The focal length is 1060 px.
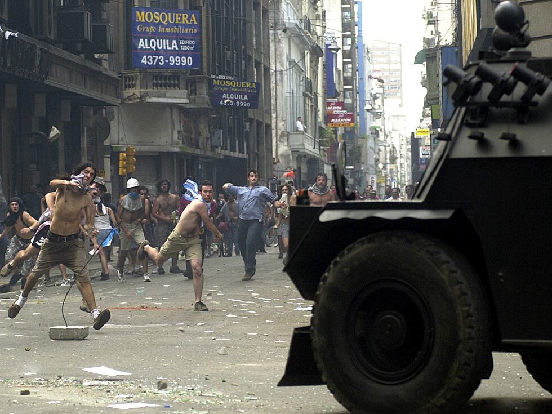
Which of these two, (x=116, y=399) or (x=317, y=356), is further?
(x=116, y=399)

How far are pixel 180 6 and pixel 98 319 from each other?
29.6m

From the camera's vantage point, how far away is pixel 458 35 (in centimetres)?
3842

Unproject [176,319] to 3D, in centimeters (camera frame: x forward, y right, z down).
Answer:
(1237, -116, 131)

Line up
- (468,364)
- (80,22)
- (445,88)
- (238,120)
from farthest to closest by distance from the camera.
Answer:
(238,120), (80,22), (445,88), (468,364)

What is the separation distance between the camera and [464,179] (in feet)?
16.6

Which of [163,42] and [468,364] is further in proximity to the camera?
[163,42]

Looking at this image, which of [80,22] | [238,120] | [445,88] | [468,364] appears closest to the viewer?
[468,364]

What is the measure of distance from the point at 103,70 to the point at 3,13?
18.6ft

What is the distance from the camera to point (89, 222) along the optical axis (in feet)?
40.8

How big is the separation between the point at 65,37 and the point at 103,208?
345 inches

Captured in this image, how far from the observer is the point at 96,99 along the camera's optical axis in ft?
93.3

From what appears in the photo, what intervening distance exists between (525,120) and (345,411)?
1.93m

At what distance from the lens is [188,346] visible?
9581 millimetres

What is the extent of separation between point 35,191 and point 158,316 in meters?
10.7

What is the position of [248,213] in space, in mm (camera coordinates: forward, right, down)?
(19685, -517, 115)

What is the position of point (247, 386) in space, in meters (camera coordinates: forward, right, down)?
(6.97, -0.19, 1.18)

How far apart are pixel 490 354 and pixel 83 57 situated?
2585 cm

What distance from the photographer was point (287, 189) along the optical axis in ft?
79.1

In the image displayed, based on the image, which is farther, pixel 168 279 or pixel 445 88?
pixel 168 279

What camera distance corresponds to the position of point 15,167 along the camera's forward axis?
2506cm

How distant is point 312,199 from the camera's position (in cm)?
2054

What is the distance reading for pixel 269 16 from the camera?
2398 inches
